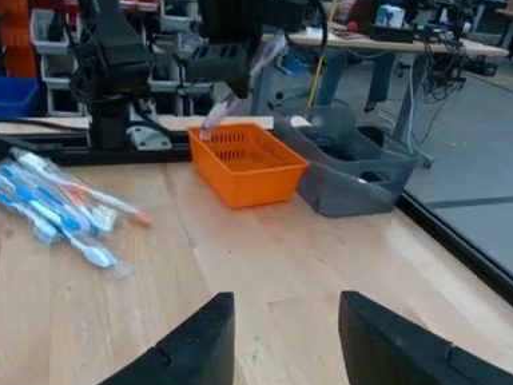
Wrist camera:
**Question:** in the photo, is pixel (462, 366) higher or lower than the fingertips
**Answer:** lower

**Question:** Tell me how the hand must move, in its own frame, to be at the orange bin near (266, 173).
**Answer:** right: 16 millimeters, then down: 58 millimeters, then forward: 415 millimeters

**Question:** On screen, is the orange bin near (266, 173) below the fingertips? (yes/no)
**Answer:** no

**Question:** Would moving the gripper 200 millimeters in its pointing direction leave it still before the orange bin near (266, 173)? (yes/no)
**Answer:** yes

